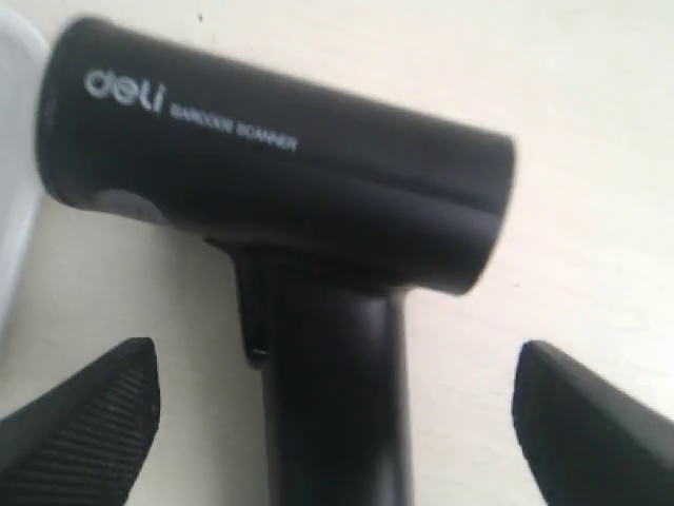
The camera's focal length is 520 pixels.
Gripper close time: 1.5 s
I'm wondering how far the black barcode scanner at pixel (296,179) is from the point at (92,376). (Unit: mm)
=> 53 mm.
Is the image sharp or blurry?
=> Somewhat blurry and soft
Depth of the point at (311,336) from the viewer? (Unit: mm)
=> 125 mm.
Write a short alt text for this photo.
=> A black Deli barcode scanner lies on a pale surface between two dark gripper fingers.
Who's farther from the camera here, the black barcode scanner at pixel (296,179) or the point at (546,275)?
=> The point at (546,275).
Please verify whether the lens is less than 70 mm from the point at (566,156).
=> No.
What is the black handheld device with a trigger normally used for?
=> Scanning barcodes
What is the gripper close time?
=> The gripper close time is 1.5 s.
